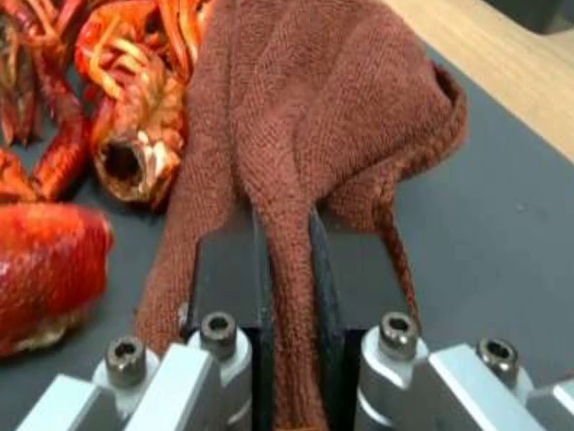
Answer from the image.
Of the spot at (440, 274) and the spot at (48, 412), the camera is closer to the spot at (48, 412).
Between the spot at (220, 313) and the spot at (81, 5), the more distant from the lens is the spot at (81, 5).
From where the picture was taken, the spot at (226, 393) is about 84 millimeters away.
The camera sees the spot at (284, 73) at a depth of 141 millimeters.
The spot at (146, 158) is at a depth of 160 millimeters.
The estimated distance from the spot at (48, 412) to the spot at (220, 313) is 33 millimeters.
